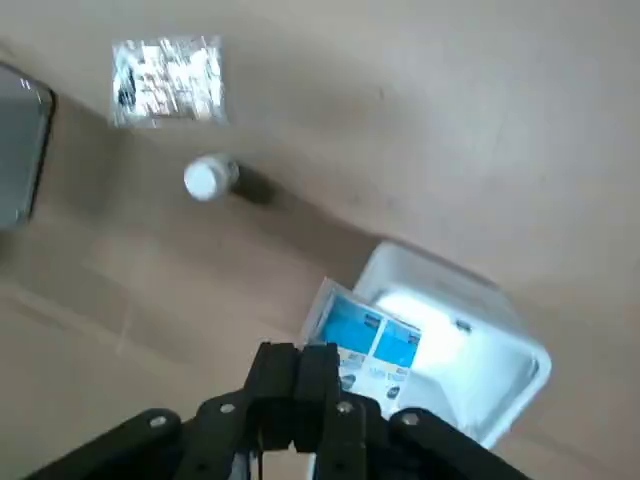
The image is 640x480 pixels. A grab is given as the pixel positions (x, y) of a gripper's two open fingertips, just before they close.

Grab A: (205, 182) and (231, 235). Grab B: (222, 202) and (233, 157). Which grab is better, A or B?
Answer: B

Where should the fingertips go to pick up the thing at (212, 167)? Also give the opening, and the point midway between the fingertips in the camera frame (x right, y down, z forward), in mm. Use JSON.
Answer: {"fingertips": [[201, 147], [228, 202]], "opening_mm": 56, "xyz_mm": [-101, -64, 363]}

